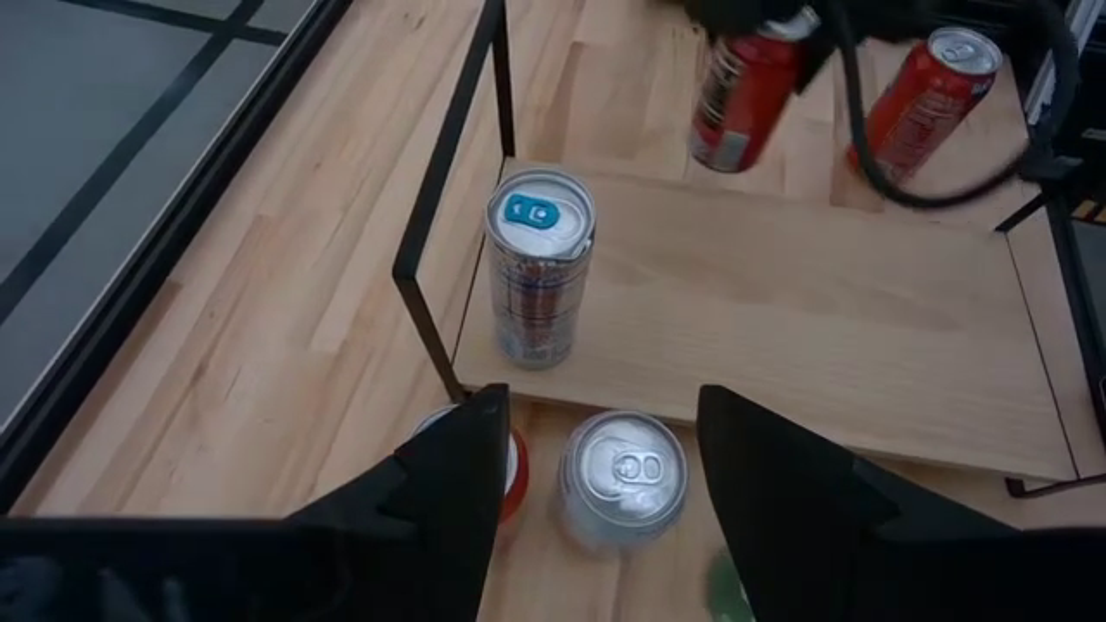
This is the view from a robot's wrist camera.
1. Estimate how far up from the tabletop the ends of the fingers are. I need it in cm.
About 28.1 cm
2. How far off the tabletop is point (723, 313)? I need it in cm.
About 4.2 cm
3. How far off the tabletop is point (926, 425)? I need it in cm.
About 4.0 cm
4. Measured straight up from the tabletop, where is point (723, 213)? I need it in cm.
About 4.3 cm
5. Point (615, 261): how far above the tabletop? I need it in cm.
About 4.4 cm
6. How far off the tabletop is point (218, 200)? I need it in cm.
About 0.0 cm
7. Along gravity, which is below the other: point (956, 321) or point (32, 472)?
Point (32, 472)
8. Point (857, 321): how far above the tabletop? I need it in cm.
About 4.1 cm
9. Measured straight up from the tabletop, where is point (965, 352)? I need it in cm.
About 4.0 cm
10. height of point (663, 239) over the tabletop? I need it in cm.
About 4.3 cm
